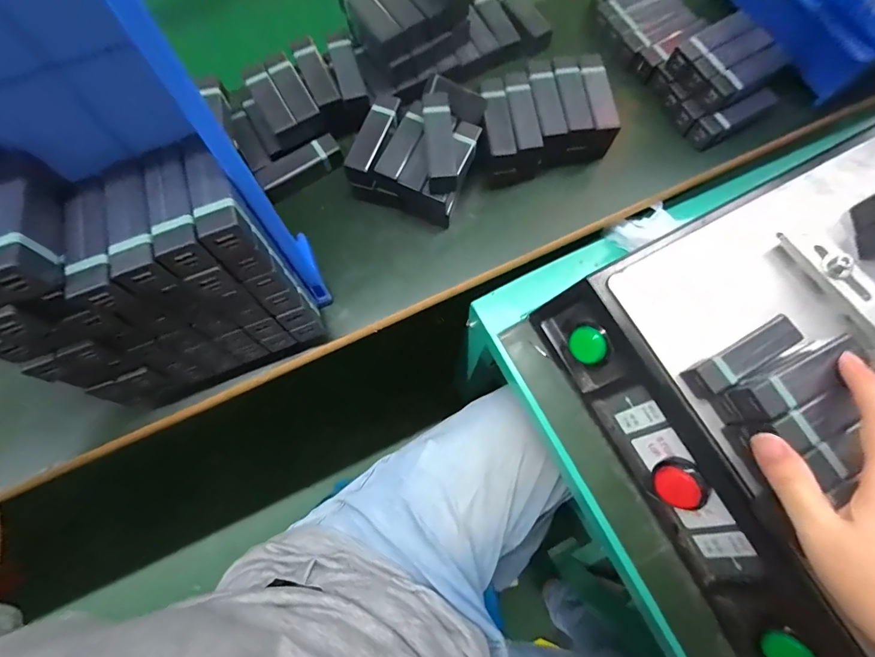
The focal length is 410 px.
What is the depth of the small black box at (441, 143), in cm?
37.8
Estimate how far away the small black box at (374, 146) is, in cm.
41.0
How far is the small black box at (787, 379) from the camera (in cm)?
29.6
